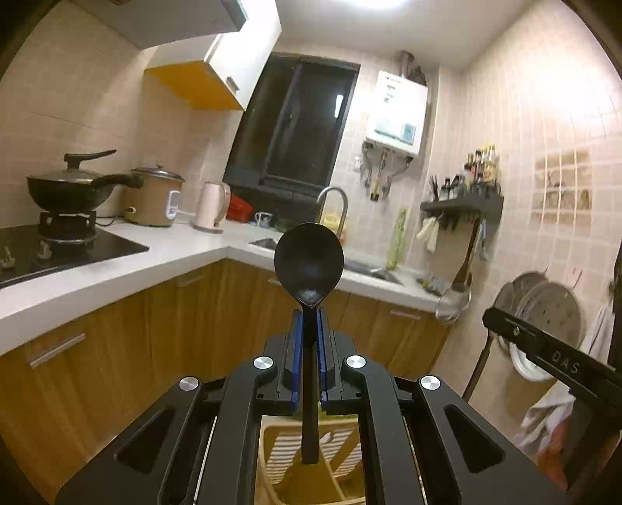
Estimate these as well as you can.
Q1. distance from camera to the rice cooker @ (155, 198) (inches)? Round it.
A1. 31

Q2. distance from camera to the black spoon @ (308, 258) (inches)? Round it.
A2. 5

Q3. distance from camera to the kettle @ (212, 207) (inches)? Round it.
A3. 41

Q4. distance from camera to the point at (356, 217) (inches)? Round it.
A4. 56

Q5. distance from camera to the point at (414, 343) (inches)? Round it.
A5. 37

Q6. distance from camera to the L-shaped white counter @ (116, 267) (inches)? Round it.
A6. 14

